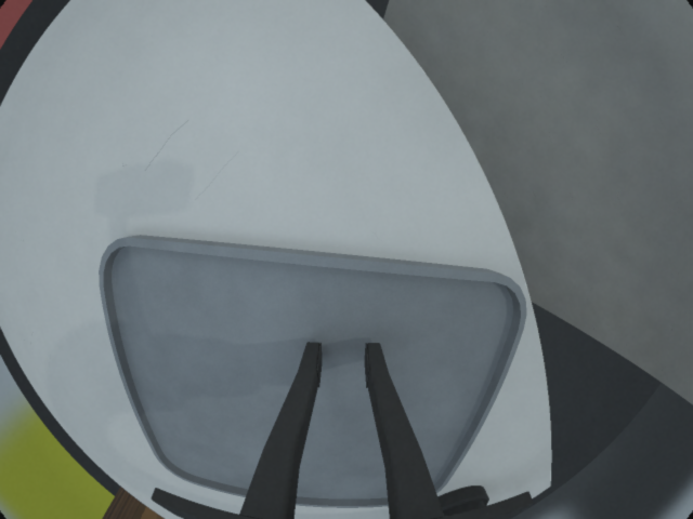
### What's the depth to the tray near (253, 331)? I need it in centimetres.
14.6

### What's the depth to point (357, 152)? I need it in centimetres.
13.2

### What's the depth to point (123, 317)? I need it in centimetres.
14.1

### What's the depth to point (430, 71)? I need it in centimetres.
55.7

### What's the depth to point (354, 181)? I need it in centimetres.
13.5

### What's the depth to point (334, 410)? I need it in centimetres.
16.1

